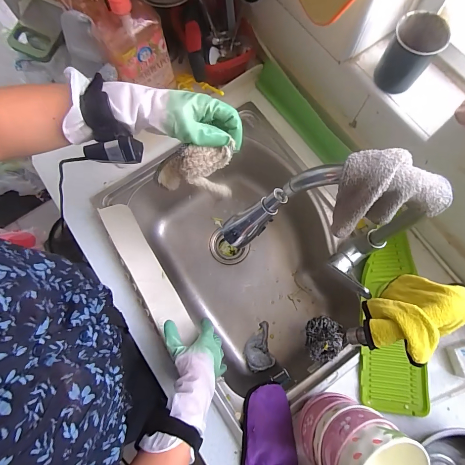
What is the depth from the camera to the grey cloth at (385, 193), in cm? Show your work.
Edges: (332, 217), (452, 187)
True size parallel to the image plane: about 13.1 cm
Size in the image = sqrt((452 - 332)^2 + (217 - 187)^2) = 124 px
Focal length: about 290 px
Distance = focal length * true size / size in the image = 290 * 13.1 / 124 = 30.6 cm
